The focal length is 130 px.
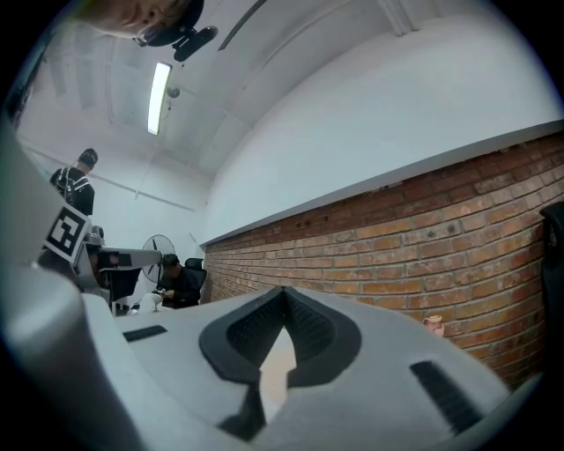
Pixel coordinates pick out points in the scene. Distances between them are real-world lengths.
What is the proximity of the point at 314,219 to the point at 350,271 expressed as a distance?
0.340 m

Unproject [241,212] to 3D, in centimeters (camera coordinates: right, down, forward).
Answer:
(-38.3, -8.2, 115.2)

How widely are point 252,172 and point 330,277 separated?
3.741ft

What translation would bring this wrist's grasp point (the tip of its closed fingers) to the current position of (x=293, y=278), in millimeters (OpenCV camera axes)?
(55, 278, 625)

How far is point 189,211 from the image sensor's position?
241.5 centimetres

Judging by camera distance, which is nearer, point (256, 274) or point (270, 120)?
point (256, 274)

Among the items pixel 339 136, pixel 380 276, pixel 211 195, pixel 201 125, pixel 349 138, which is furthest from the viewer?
pixel 211 195

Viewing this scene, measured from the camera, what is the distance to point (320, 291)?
1.940 ft

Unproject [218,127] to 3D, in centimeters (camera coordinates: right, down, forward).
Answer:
(-108.3, -154.1, 175.4)

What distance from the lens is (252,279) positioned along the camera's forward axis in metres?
1.003

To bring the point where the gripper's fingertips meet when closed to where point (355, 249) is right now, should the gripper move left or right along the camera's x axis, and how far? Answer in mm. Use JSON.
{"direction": "right", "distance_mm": 319}

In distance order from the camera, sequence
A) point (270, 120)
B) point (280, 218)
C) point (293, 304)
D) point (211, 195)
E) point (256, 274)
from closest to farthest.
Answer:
point (293, 304)
point (280, 218)
point (256, 274)
point (270, 120)
point (211, 195)

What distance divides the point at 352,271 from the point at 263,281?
0.621 m

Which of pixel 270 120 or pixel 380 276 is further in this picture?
pixel 270 120

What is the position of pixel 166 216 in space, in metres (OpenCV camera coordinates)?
(-2.268, -0.106, 2.038)

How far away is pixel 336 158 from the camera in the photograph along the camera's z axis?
569 millimetres

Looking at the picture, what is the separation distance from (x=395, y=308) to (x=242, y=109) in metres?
2.445

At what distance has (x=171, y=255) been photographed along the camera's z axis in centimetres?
127.7

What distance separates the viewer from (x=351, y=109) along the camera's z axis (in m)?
0.563

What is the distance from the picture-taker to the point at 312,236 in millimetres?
723

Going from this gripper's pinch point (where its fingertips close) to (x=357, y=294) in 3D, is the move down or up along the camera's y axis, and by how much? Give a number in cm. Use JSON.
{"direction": "down", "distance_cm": 25.0}

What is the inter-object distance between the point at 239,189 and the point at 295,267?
1.041m

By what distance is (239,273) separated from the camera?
1.179 m

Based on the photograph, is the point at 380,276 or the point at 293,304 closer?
the point at 293,304

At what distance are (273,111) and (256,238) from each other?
1.593 meters

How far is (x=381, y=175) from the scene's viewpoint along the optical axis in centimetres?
41.0

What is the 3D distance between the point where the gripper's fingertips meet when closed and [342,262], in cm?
54.7
